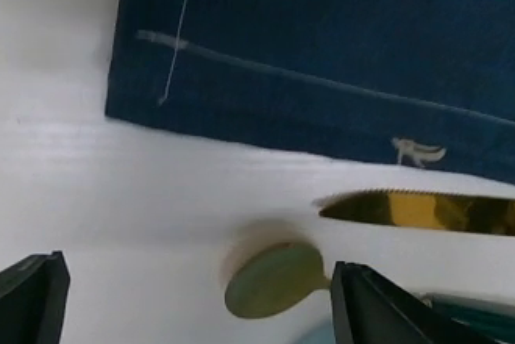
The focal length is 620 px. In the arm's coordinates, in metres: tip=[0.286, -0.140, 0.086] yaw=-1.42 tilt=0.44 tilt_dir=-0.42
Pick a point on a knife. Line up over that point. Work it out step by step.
Knife: pixel (454, 213)
Going straight down, the gripper lands at: (151, 150)
Offset right in the picture ≈ 0.124 m
Offset up in the picture ≈ -0.040 m
Picture right, in the arm's axes = (cos(yaw), sin(yaw)) = (cos(-1.42), sin(-1.42)) = (0.150, -0.989)
Picture up, in the arm's axes = (-sin(yaw), cos(yaw)) = (0.989, 0.150)
Move = offset right · picture right + offset up · picture up = 0.124 · (0.150, -0.989) + (-0.040) · (0.989, 0.150) = (-0.021, -0.129) m
New position = tip + move = (0.286, -0.140) + (-0.021, -0.129) = (0.265, -0.269) m
Length of the move = √((-0.021)² + (-0.129)²) = 0.131 m
Lined up before the move (within 0.02 m)? 0.131 ≥ 0.02, so no
